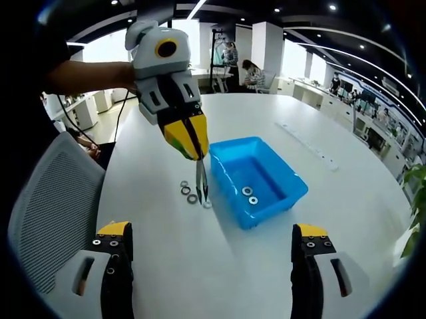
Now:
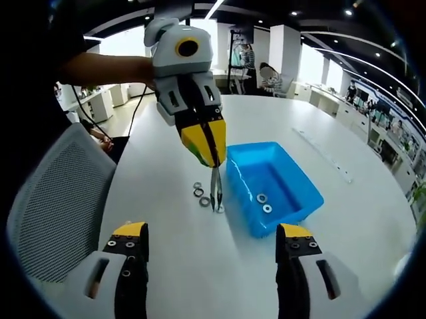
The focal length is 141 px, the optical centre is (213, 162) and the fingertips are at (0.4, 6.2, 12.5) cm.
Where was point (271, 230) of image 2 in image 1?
[259, 220]
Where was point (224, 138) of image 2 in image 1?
[206, 131]
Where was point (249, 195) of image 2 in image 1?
[233, 188]
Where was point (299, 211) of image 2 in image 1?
[284, 200]
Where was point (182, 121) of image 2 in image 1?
[164, 118]
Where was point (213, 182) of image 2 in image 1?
[198, 174]
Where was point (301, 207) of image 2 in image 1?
[285, 196]
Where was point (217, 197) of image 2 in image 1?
[203, 189]
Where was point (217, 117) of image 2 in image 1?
[198, 113]
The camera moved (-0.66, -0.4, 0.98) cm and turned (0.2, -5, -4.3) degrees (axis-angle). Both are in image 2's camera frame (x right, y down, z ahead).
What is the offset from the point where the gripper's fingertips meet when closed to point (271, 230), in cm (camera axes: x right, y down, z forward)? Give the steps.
Same point in image 1: (259, 220)
Lens distortion: too large to triangulate
Estimated depth ~ 14.4 cm
Right of the camera ~ 6.9 cm
Down from the camera ~ 8.1 cm
From the fingertips = (right, down, depth) - fingertips = (6.9, 8.1, 14.4) - (0.4, 6.2, 12.5) = (6.5, 1.9, 1.9) cm
Would closing now pinch that exact spot? no
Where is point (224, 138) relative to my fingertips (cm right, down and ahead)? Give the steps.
Same point in image 1: (206, 131)
Lens distortion: small
Without the rotation = (206, 131) rotated by (-0.2, 5, 4.3) degrees = (221, 132)
Disparity in y = 132 - 138 = -6 px, too small to triangulate
Estimated depth ~ 15.0 cm
Right of the camera = (x - centre x) * depth / focal length = (224 - 213) * 15.0 / 141 = 1.2 cm
Down from the camera = (y - centre y) * depth / focal length = (138 - 162) * 15.0 / 141 = -2.6 cm
From the fingertips = (right, down, depth) - fingertips = (1.2, -2.6, 15.0) - (0.4, 6.2, 12.5) = (0.8, -8.8, 2.5) cm
Would closing now pinch that exact spot? no
